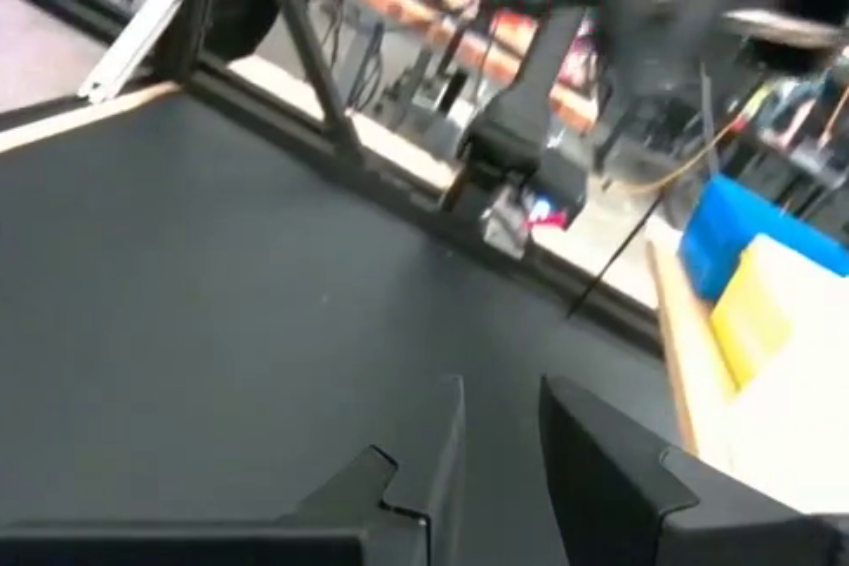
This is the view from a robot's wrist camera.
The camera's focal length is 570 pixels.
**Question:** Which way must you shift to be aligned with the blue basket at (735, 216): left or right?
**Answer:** Right

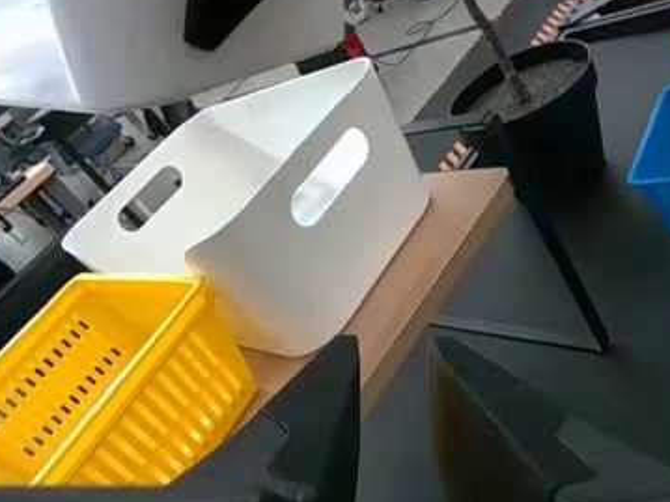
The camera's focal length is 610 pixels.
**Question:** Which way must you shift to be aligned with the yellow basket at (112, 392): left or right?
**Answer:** Left

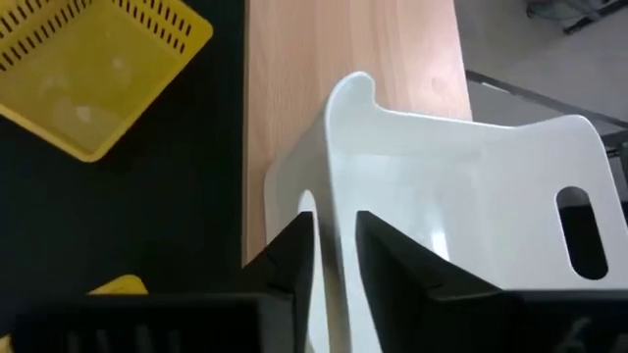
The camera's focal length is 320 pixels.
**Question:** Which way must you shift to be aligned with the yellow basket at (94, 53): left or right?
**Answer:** Left

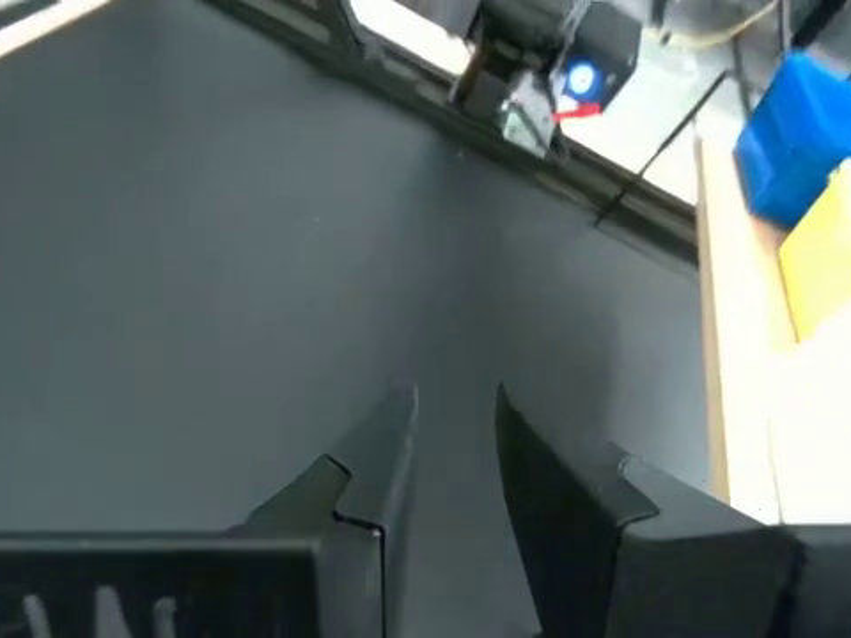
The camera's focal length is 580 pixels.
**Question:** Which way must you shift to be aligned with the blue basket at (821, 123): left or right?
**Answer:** Right

